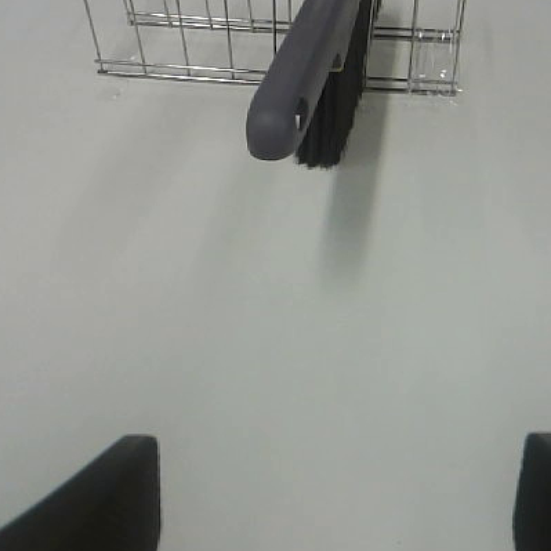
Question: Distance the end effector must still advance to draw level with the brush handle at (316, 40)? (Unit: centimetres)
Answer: 31.7 cm

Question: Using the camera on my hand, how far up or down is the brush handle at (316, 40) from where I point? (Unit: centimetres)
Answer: up 7.1 cm

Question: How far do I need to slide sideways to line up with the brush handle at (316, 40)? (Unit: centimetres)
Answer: left 0.5 cm

